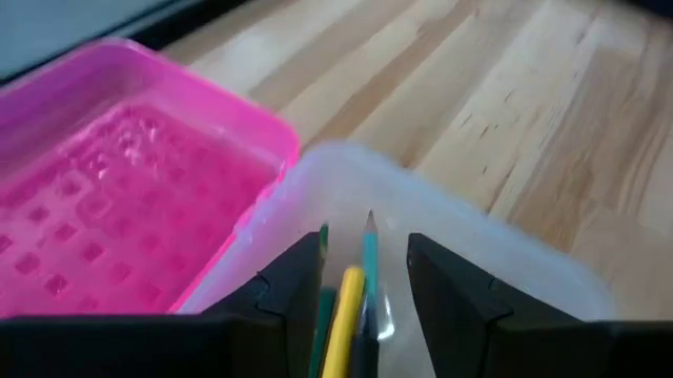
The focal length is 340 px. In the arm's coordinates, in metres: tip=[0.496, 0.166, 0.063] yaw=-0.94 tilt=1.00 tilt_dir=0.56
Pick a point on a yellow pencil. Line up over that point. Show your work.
Yellow pencil: pixel (344, 319)
Spot straight below the gripper: (354, 295)
Offset right in the picture ≈ -0.004 m
Offset up in the picture ≈ -0.009 m
Picture right, in the arm's axes = (cos(yaw), sin(yaw)) = (cos(-0.94), sin(-0.94)) = (0.590, -0.808)
Picture up, in the arm's axes = (-sin(yaw), cos(yaw)) = (0.808, 0.590)
Move = offset right × picture right + offset up × picture up = -0.004 × (0.590, -0.808) + (-0.009) × (0.808, 0.590) = (-0.010, -0.002) m
Goal = tip + move = (0.496, 0.166) + (-0.010, -0.002) = (0.486, 0.164) m
Distance to move = √((-0.010)² + (-0.002)²) = 0.010 m
Lined up to begin with (within 0.02 m)? 0.010 < 0.02, so yes
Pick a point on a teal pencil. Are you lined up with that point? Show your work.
Teal pencil: pixel (370, 252)
Spot straight below the gripper: (354, 295)
Offset right in the picture ≈ 0.009 m
Offset up in the picture ≈ 0.024 m
Picture right, in the arm's axes = (cos(yaw), sin(yaw)) = (cos(-0.94), sin(-0.94)) = (0.590, -0.808)
Picture up, in the arm's axes = (-sin(yaw), cos(yaw)) = (0.808, 0.590)
Move = offset right × picture right + offset up × picture up = 0.009 × (0.590, -0.808) + 0.024 × (0.808, 0.590) = (0.025, 0.007) m
Goal = tip + move = (0.496, 0.166) + (0.025, 0.007) = (0.521, 0.173) m
Distance to move = √(0.025² + 0.007²) = 0.026 m
Lined up (within 0.02 m)? 0.026 ≥ 0.02, so no
